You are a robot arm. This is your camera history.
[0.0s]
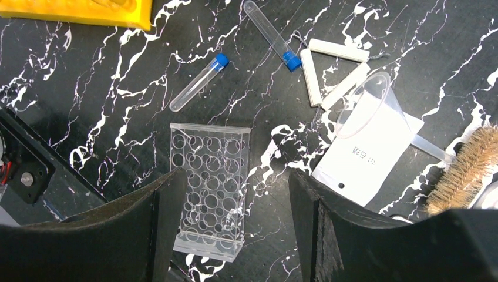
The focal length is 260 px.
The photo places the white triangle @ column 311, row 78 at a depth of 23.8 centimetres.
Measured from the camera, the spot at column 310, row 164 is 25.7 centimetres away.
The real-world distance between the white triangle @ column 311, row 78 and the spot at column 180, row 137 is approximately 15.5 centimetres.
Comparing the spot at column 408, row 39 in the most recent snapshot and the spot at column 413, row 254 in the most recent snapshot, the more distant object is the spot at column 408, row 39 in the most recent snapshot.
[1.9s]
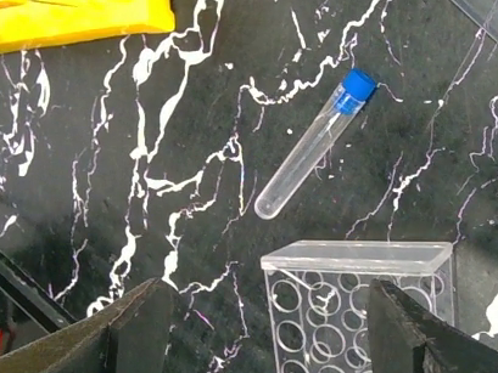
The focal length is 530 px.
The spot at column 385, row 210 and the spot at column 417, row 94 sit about 5.2 centimetres from each other.
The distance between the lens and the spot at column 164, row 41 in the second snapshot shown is 28.9 centimetres.
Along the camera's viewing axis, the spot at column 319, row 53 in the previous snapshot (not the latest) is 24.7 centimetres out.
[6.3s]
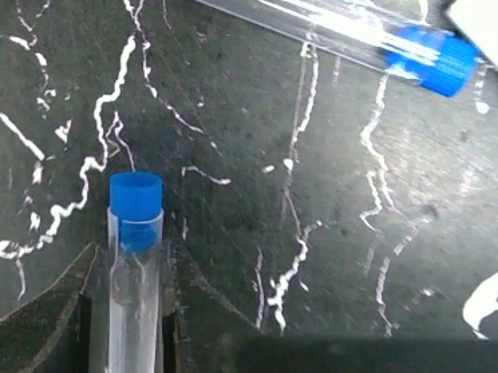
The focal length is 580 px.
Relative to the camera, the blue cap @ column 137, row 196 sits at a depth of 13.5 centimetres.
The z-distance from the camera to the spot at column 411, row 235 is 16.1 centimetres.
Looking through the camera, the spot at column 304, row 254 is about 16.4 centimetres away.
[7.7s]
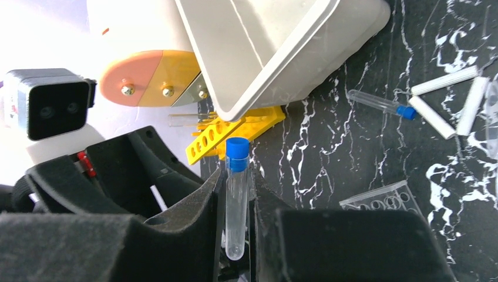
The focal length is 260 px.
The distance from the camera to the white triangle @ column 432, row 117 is 25.6 centimetres.
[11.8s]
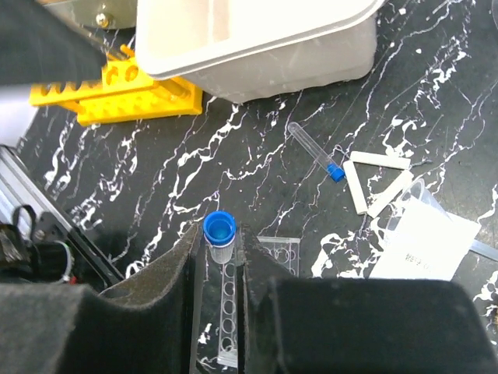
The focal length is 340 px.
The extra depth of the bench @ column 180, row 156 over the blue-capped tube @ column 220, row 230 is 31.3 centimetres.
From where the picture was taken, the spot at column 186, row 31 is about 35.6 centimetres away.
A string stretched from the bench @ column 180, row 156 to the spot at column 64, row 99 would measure 17.0 centimetres.
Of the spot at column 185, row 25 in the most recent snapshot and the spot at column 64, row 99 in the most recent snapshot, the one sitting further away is the spot at column 64, row 99 in the most recent snapshot.
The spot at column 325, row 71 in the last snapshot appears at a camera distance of 32.7 centimetres.
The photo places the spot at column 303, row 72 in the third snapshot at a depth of 14.7 centimetres.
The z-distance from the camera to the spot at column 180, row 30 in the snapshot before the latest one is 41.3 centimetres.
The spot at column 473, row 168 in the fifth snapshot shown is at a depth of 30.4 centimetres.
